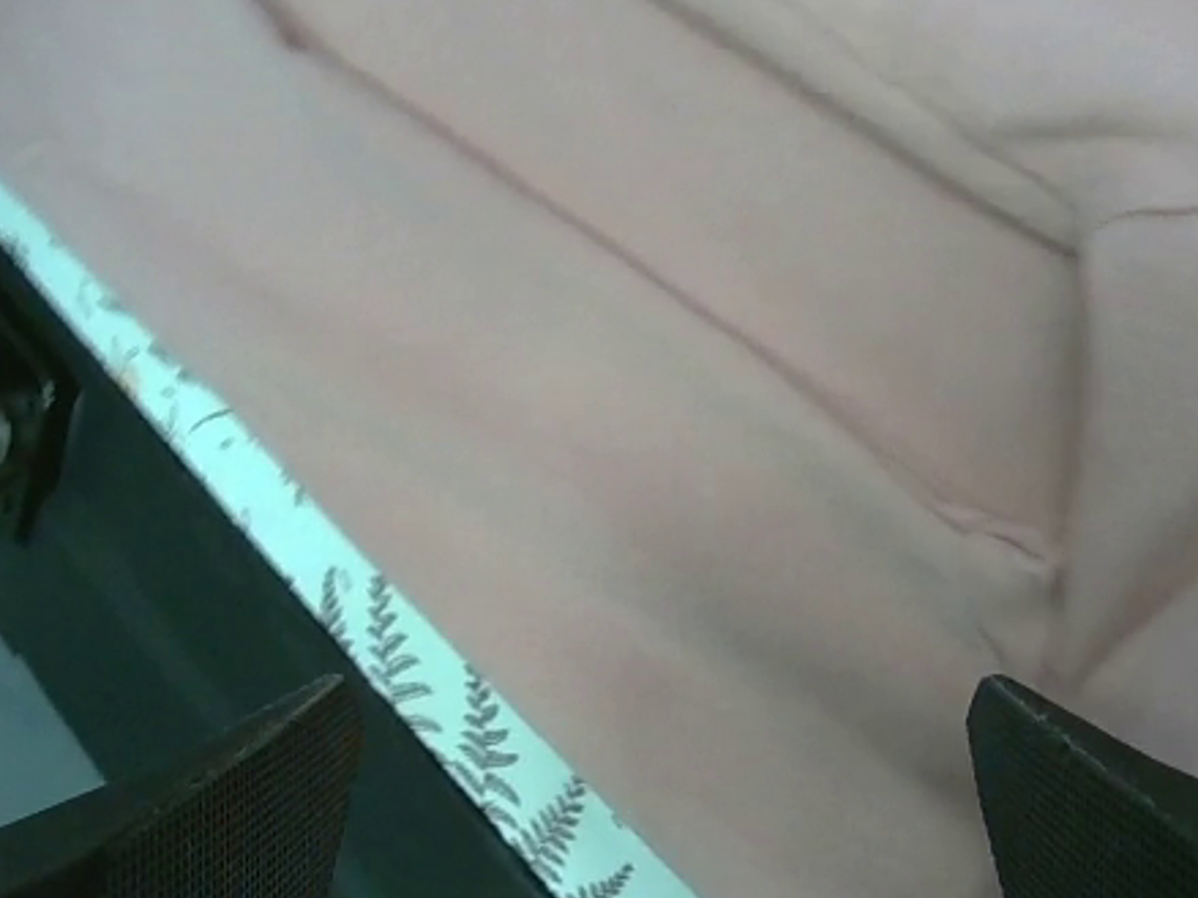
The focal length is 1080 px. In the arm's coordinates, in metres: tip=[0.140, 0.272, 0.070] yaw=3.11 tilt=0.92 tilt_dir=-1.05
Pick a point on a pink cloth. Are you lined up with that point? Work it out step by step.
Pink cloth: pixel (809, 312)
Spot straight below the gripper: (846, 635)
Offset right in the image ≈ -0.008 m
Offset up in the image ≈ 0.058 m
Image right, in the arm's axes = (cos(yaw), sin(yaw)) = (cos(3.11), sin(3.11)) = (-1.000, 0.032)
Image up, in the arm's axes = (-sin(yaw), cos(yaw)) = (-0.032, -1.000)
Move = offset right × image right + offset up × image up = -0.008 × (-1.000, 0.032) + 0.058 × (-0.032, -1.000) = (0.006, -0.058) m
Goal = tip + move = (0.140, 0.272) + (0.006, -0.058) = (0.146, 0.214) m
Distance to move = √(0.006² + (-0.058)²) = 0.058 m
Lined up (within 0.02 m)? 0.058 ≥ 0.02, so no
